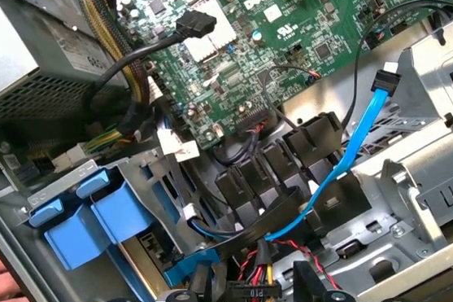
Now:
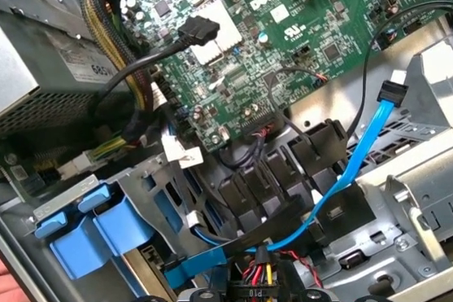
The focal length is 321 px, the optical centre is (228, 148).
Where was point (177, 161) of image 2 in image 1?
[173, 154]
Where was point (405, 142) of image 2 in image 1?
[397, 133]
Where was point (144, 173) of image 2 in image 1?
[142, 162]
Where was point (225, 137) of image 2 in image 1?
[219, 134]
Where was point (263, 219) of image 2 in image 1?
[261, 210]
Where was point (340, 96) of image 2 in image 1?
[331, 94]
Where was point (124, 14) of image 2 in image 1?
[119, 11]
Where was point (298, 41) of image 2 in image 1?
[290, 40]
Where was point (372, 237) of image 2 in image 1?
[367, 226]
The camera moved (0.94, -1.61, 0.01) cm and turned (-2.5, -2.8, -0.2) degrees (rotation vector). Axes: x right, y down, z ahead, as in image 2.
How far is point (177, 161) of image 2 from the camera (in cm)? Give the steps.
Same point in image 1: (173, 154)
Lens distortion: small
Corrected for the turn = (173, 154) rotated by (2.5, 2.8, 0.2) degrees = (189, 140)
Shift in y = 140 − 161 = -21 px
Pixels from centre = 140 − 148 = -8 px
Depth = (focal length × move down − pixels from centre × move ahead) ÷ shift = (321 × (-1.61) − (-8) × 0.01) ÷ (-21) = (-516.81 − (-0.08)) ÷ (-21) = -516.73 ÷ (-21) = 24.6 cm
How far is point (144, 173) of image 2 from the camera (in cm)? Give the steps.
Same point in image 1: (142, 162)
Lens distortion: small
Corrected for the turn = (142, 162) rotated by (2.5, 2.8, 0.2) degrees = (159, 148)
Shift in y = 148 − 173 = -25 px
Pixels from centre = 148 − 148 = 0 px
Depth = (focal length × move down − pixels from centre × move ahead) ÷ shift = (321 × (-1.61) − 0 × 0.01) ÷ (-25) = (-516.81 − 0) ÷ (-25) = -516.81 ÷ (-25) = 20.7 cm
